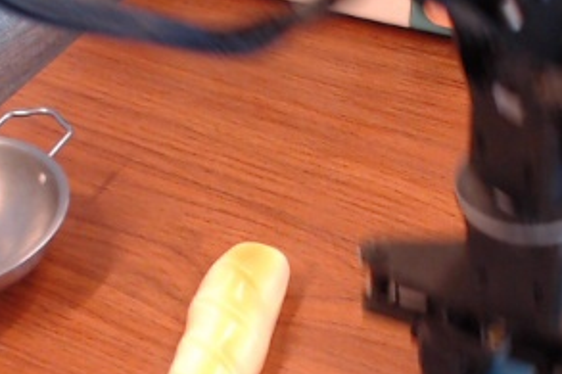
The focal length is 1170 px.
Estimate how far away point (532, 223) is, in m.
0.293
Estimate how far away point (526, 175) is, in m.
0.284
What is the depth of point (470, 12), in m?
0.214
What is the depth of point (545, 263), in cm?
30.7
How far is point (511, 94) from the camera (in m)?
0.274
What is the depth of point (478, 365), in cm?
37.7
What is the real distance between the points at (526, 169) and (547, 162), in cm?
0.8
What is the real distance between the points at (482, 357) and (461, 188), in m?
0.091
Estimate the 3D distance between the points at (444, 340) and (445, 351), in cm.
0.4
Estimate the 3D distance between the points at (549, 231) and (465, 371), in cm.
8.2
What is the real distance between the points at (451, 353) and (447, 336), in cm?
0.6
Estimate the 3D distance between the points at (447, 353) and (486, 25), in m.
0.149
